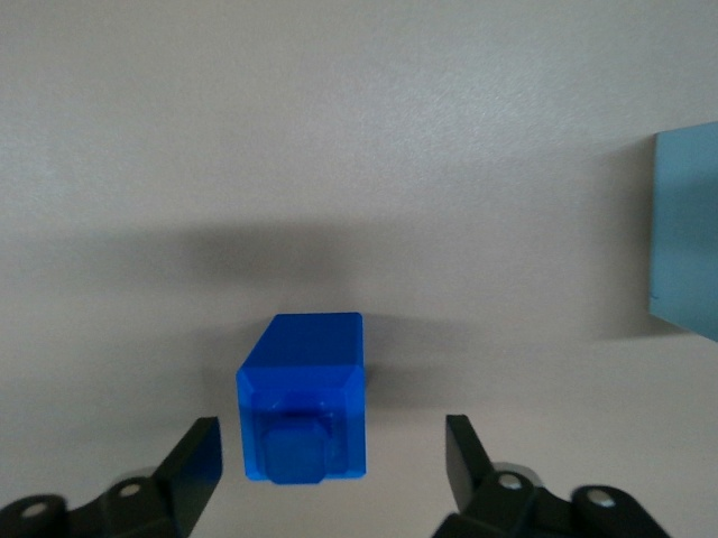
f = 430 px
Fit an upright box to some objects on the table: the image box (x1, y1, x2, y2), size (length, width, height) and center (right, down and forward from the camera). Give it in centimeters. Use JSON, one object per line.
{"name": "blue plastic block", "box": [237, 313, 366, 484], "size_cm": [4.5, 4.5, 7.5], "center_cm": [-2.0, 5.0, 18.4]}

